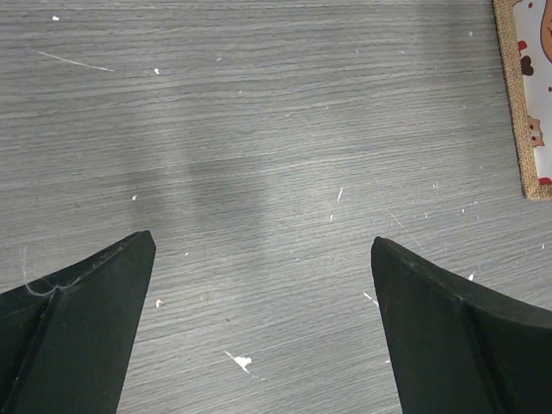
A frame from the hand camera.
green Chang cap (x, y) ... not in view
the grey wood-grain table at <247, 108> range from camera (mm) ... 229
